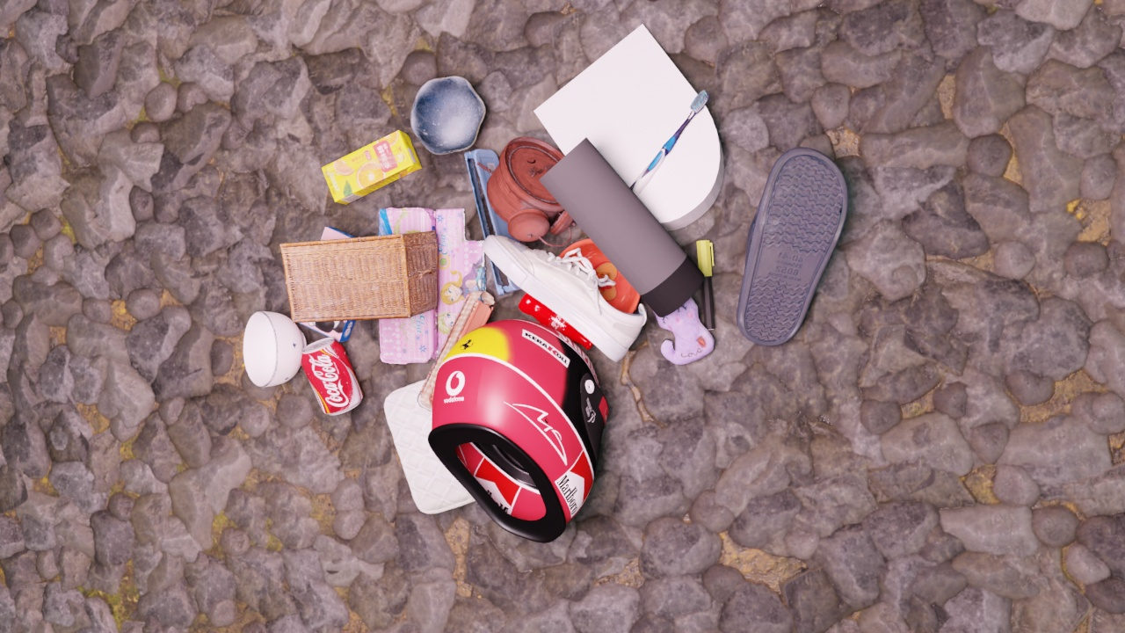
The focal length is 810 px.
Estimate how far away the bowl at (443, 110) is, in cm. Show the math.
Opposite edges: (447, 76), (447, 154)
Actual span across the view ≈ 11.2 cm
Apparent span = 154 − 76 = 78 px
Depth = focal length × actual span / apparent span = 810 × 11.2 / 78 = 116.3 cm
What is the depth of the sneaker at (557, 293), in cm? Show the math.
Opposite edges: (489, 235), (630, 347)
Actual span across the view ≈ 24.0 cm
Apparent span = √((630 − 489)² + (347 − 235)²) = 180 px
Depth = focal length × actual span / apparent span = 810 × 24.0 / 180 = 108.0 cm
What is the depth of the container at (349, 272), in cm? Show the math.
Opposite edges: (286, 284), (437, 272)
Actual span across the view ≈ 21.2 cm
Apparent span = √((437 − 286)² + (284 − 272)²) = 151 px
Depth = focal length × actual span / apparent span = 810 × 21.2 / 151 = 113.7 cm
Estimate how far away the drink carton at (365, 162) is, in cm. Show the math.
Opposite edges: (328, 187), (413, 146)
Actual span across the view ≈ 14.0 cm
Apparent span = √((413 − 328)² + (187 − 146)²) = 94 px
Depth = focal length × actual span / apparent span = 810 × 14.0 / 94 = 120.6 cm
